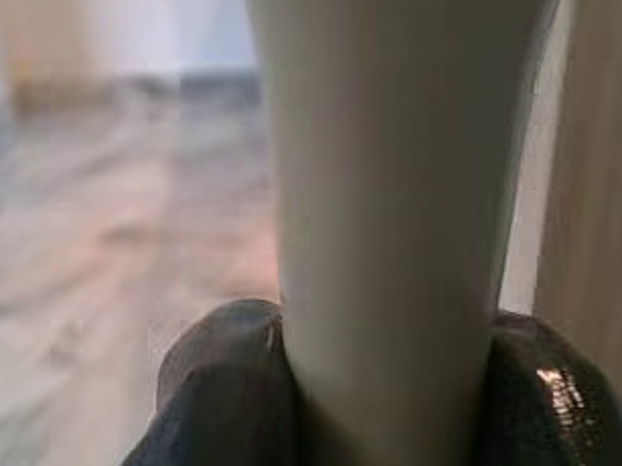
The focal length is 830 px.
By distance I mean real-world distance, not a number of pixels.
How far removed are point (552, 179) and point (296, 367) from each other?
2.821 feet

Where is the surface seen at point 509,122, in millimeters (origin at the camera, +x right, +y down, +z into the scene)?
(15, -8, 64)

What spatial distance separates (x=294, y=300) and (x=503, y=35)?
0.030m

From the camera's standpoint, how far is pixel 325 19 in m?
0.060

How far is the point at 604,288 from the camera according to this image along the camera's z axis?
95.3 cm

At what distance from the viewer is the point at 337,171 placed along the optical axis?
0.066m

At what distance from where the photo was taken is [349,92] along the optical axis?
6.2 centimetres

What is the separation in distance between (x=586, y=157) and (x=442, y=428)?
857 millimetres

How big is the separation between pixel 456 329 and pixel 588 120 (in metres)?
0.852

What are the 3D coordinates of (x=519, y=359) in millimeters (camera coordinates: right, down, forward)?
(20, 12, 78)

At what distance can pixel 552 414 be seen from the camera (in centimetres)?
7.0

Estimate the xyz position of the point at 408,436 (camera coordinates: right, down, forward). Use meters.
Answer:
(0.009, 0.020, 0.080)

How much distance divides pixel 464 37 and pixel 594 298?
95.7cm

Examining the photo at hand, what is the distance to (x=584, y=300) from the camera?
0.958 metres

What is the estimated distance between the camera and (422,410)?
3.09 inches

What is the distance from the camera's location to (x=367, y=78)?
0.061 m

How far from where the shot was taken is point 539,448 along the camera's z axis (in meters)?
0.068
